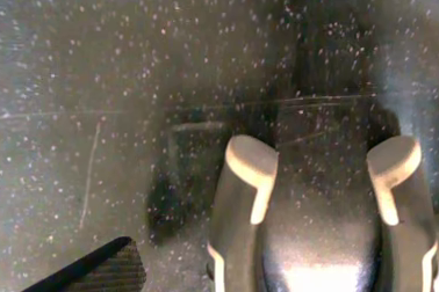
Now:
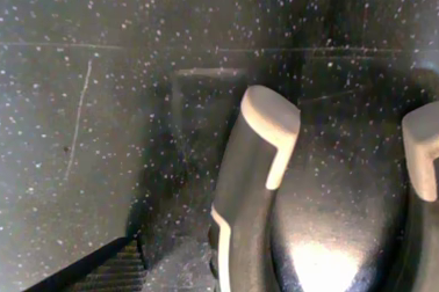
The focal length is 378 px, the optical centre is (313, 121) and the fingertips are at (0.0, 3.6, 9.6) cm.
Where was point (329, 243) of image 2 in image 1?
[316, 268]
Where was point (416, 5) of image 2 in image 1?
[368, 57]
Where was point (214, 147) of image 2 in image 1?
[207, 190]
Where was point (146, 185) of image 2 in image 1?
[151, 227]
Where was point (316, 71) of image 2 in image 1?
[289, 118]
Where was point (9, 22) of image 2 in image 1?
[31, 97]
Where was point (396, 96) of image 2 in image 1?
[361, 134]
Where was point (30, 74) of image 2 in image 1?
[49, 139]
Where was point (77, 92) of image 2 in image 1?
[88, 151]
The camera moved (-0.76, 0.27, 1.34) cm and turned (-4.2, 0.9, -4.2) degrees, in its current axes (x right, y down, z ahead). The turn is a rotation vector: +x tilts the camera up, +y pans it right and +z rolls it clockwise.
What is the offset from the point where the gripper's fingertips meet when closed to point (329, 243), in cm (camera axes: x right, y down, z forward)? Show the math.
Same point in image 1: (316, 268)
Lens distortion: small
Without the rotation = (316, 268) rotated by (4.2, -0.9, 4.2) degrees = (301, 237)
Shift in x = 301 - 329 = -28 px
Pixels from centre = 301 - 313 = -12 px
Depth = (focal length * move right - pixels from centre * move ahead) / shift = (378 * (-0.76) - (-12) * 1.34) / (-28) = (-287.28 - (-16.08)) / (-28) = -271.2 / (-28) = 9.7 cm
Right of the camera = (x - centre x) * depth / focal length = (329 - 313) * 9.7 / 378 = 0.4 cm
Down from the camera = (y - centre y) * depth / focal length = (243 - 121) * 9.7 / 378 = 3.1 cm
From the fingertips = (right, down, depth) - fingertips = (0.4, 3.1, 9.7) - (0.0, 3.6, 9.6) = (0.4, -0.5, 0.1) cm
Is that point where the fingertips would close? yes
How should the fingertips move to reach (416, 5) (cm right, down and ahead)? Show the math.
Same point in image 1: (368, 57)
Lens distortion: small
Without the rotation = (368, 57) rotated by (4.2, -0.9, 4.2) degrees = (368, 32)
Shift in x = 368 - 416 = -48 px
Pixels from centre = 368 - 313 = 55 px
Depth = (focal length * move right - pixels from centre * move ahead) / shift = (378 * (-0.76) - 55 * 1.34) / (-48) = (-287.28 - 73.7) / (-48) = -360.98 / (-48) = 7.5 cm
Right of the camera = (x - centre x) * depth / focal length = (416 - 313) * 7.5 / 378 = 2.0 cm
Down from the camera = (y - centre y) * depth / focal length = (5 - 121) * 7.5 / 378 = -2.3 cm
From the fingertips = (right, down, depth) - fingertips = (2.0, -2.3, 7.5) - (0.0, 3.6, 9.6) = (2.0, -5.9, -2.1) cm
Is that point where the fingertips would close? no
